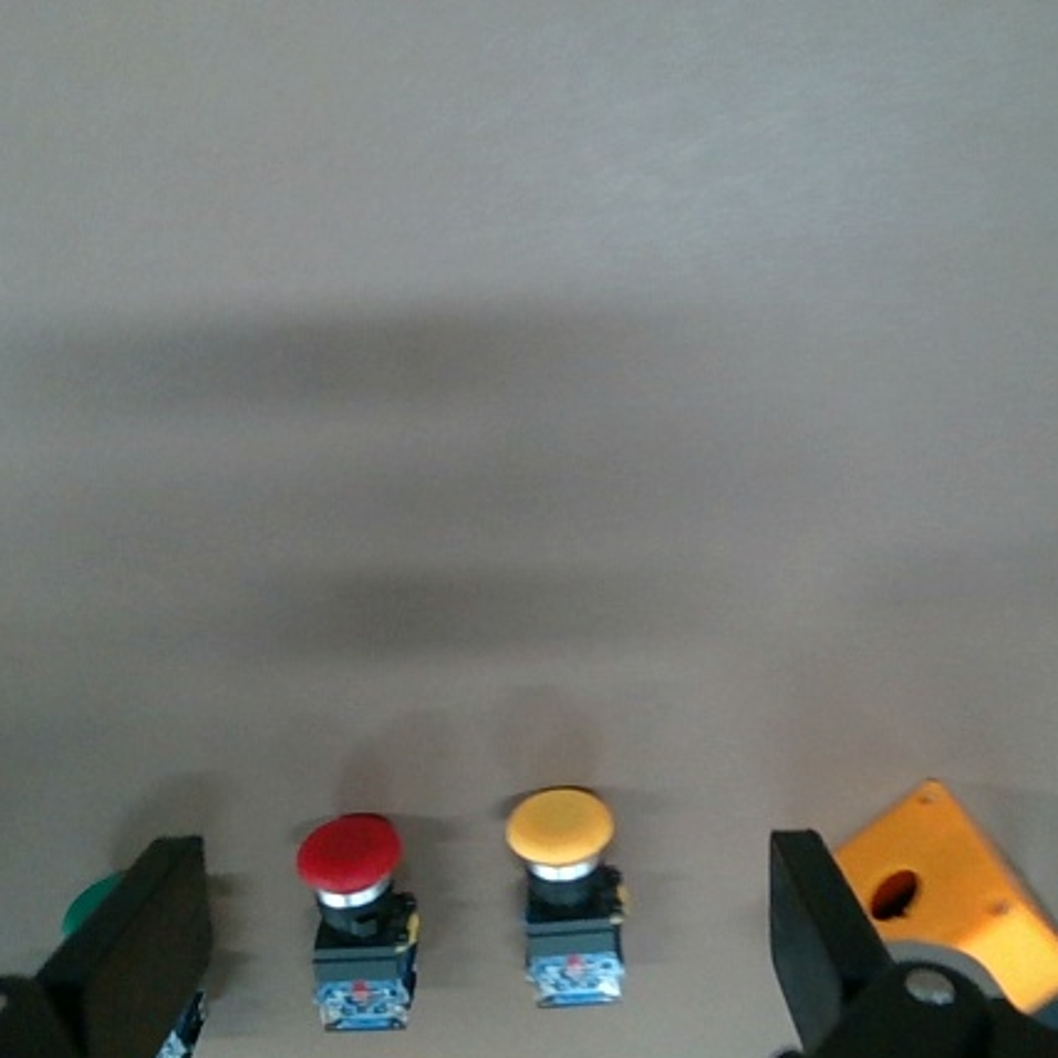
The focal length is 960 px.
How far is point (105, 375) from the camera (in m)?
0.326
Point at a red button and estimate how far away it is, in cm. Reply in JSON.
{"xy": [350, 856], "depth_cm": 35.1}
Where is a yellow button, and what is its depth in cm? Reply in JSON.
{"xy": [558, 826], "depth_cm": 34.9}
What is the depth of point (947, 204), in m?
0.308
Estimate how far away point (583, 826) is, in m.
0.348
